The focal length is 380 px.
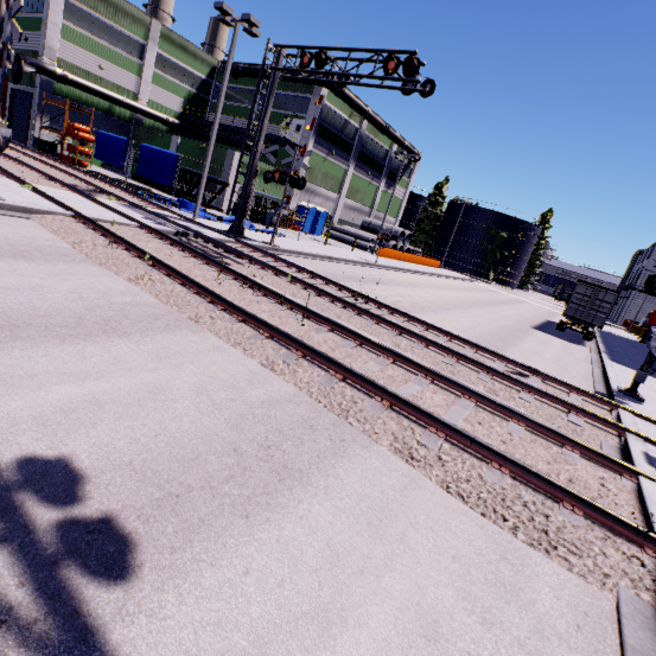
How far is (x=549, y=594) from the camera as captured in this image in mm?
3606

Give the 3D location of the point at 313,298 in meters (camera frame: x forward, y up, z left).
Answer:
(11.96, 0.97, 0.43)

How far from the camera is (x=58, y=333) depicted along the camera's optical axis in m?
5.45

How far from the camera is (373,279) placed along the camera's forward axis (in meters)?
21.6

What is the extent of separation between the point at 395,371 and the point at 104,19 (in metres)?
44.1

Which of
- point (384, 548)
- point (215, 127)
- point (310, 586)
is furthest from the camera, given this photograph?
point (215, 127)

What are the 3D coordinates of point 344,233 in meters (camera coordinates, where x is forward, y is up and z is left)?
(43.72, 11.16, -2.01)

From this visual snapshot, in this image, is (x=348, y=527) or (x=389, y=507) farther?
(x=389, y=507)

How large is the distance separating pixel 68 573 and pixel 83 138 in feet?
114

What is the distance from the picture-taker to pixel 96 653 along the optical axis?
227 centimetres

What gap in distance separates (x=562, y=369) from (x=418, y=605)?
43.5 feet

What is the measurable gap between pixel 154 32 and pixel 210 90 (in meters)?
7.78

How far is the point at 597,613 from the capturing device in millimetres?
3556

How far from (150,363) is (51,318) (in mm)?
1791

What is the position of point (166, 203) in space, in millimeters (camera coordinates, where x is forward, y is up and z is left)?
(23266, 7680, 9823)

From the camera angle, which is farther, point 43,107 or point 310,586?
point 43,107

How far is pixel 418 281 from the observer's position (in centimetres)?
2854

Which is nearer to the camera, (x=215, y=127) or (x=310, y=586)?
(x=310, y=586)

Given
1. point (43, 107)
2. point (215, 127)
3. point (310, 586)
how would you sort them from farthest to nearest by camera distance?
1. point (43, 107)
2. point (215, 127)
3. point (310, 586)

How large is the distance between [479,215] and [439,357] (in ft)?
218

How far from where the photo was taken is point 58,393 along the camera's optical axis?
14.0ft

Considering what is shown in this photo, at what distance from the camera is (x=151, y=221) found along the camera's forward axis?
1544 cm

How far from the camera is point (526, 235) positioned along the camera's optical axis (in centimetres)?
6756
